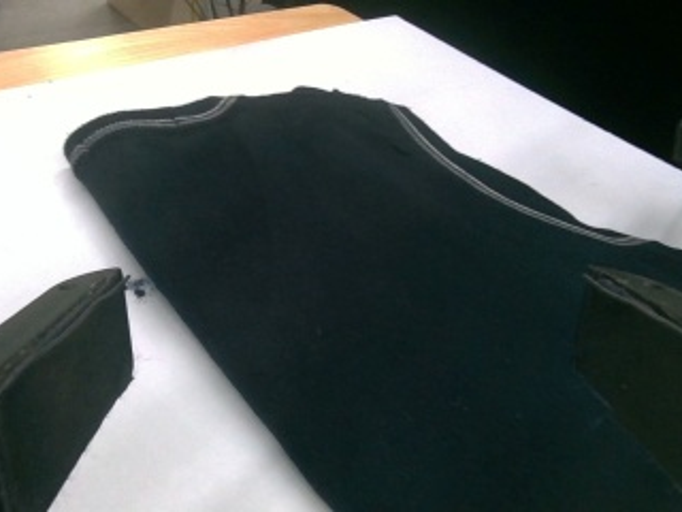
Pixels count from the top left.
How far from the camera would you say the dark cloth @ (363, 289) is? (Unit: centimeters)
That's 23.1cm.
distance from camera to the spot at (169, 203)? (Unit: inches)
Roughly 9.1in from the viewpoint.
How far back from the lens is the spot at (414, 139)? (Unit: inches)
Approximately 12.9in.
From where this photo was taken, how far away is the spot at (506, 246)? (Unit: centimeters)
Close to 27.8cm.
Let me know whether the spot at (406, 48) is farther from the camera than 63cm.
Nope.
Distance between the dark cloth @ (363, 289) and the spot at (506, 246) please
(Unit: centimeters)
Around 9.9cm.
